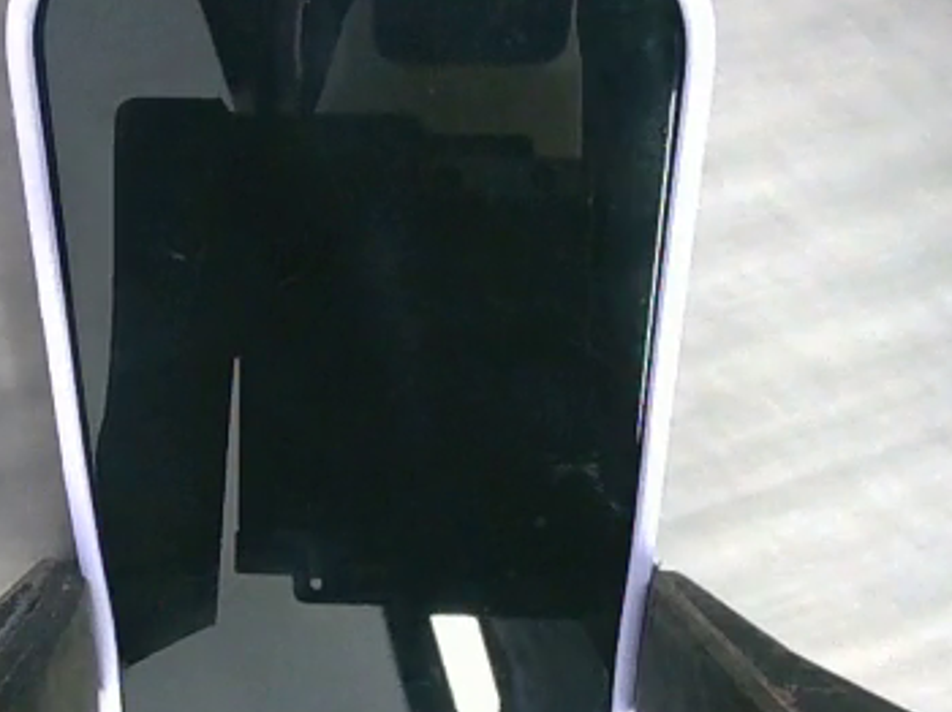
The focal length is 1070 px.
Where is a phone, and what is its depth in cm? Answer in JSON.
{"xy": [363, 150], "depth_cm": 11.8}
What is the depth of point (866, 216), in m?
0.149
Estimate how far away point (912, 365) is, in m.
0.161
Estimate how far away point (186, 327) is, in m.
0.126
